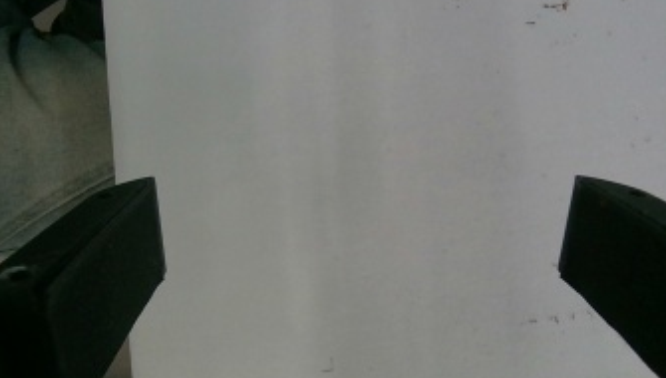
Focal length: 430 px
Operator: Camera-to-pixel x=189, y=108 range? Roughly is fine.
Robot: About 22 centimeters.
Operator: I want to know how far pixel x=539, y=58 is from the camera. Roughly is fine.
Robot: About 23 centimeters.
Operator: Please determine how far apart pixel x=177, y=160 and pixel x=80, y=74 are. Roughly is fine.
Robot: About 17 centimeters.
